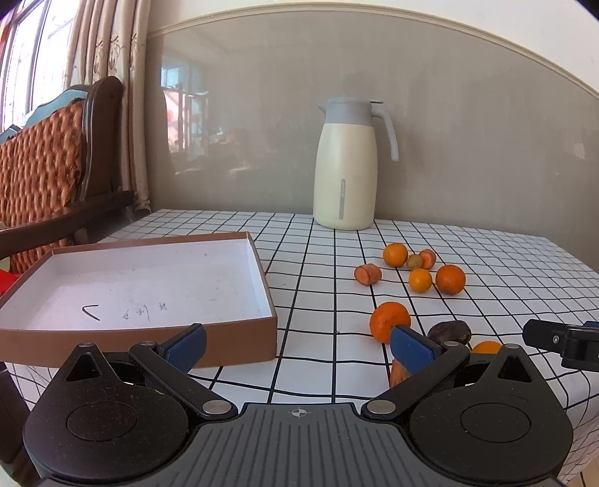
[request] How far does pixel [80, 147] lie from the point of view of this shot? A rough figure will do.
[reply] The depth is 20in.
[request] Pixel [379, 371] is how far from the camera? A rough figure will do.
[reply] 8in, roughly.
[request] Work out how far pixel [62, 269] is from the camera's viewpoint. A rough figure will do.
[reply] I'd say 13in.
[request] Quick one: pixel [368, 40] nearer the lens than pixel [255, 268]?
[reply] nope
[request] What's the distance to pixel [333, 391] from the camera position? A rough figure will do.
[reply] Depth: 8in.
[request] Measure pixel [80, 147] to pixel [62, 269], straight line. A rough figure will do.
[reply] They're about 15in apart.
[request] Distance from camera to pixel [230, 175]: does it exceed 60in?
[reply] nope
